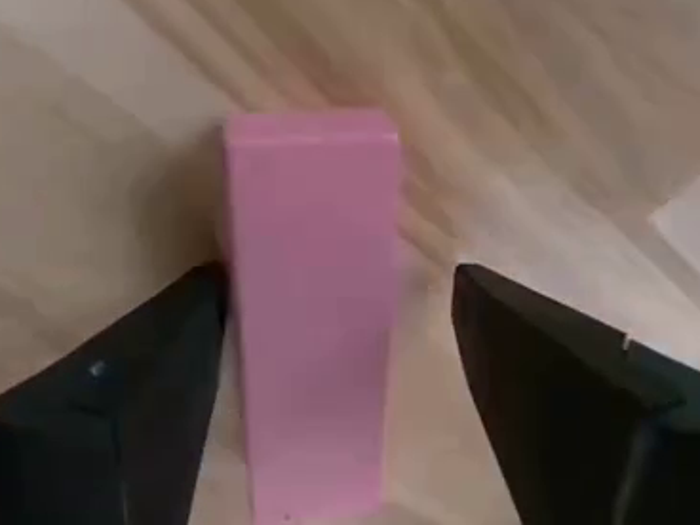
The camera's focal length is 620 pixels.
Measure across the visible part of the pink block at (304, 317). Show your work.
Physical size ≈ 2.3 cm
Edges: (239, 320), (395, 313)
Size in pixels = √((395 - 239)² + (320 - 313)²) = 156 px
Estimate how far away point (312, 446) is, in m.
0.103
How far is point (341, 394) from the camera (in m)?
0.099
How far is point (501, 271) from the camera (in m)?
0.109
